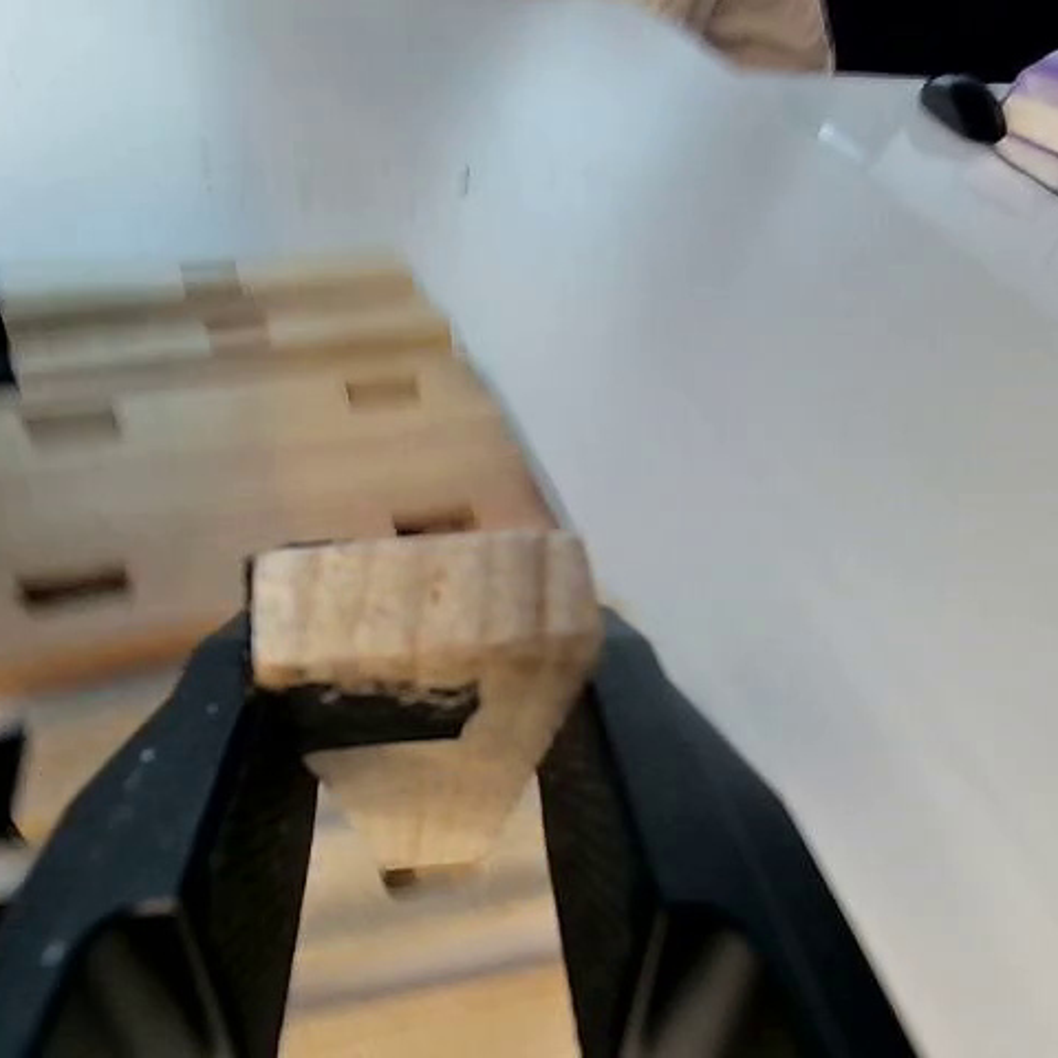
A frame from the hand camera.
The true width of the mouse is 5.1 cm.
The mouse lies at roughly 63.2 cm from the camera.
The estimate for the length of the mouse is 9.0 cm.
